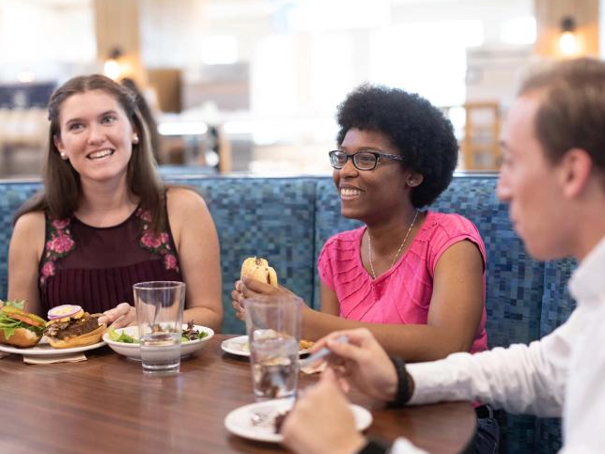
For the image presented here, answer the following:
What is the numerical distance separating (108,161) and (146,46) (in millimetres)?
6412

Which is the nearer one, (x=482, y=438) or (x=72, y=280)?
(x=482, y=438)

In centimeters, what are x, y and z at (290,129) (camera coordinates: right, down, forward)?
(-11, -89, 727)

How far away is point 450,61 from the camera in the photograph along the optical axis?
12.3 m

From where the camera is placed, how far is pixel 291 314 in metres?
1.24

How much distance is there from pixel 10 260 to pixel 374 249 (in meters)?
1.06

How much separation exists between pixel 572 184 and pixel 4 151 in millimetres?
6878

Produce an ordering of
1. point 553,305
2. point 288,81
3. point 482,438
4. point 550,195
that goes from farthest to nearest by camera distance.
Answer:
1. point 288,81
2. point 553,305
3. point 482,438
4. point 550,195

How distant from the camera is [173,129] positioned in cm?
727

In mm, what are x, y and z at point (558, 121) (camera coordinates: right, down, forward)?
(310, -128, 955)

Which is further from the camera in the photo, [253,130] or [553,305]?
[253,130]

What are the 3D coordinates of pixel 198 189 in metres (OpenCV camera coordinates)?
(-0.35, -0.13, 2.69)

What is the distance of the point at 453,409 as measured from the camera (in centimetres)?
123

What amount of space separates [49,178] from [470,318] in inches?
52.0

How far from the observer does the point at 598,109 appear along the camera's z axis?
0.93 meters

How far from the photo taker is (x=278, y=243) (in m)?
2.69

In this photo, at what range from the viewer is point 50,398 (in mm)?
1354

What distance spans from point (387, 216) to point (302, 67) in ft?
36.6

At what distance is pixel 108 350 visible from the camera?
66.8 inches

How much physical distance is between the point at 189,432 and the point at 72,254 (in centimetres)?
125

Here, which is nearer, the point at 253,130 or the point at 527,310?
the point at 527,310

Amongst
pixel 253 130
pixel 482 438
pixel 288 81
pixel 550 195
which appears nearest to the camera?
pixel 550 195

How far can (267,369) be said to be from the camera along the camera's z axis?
1244 mm
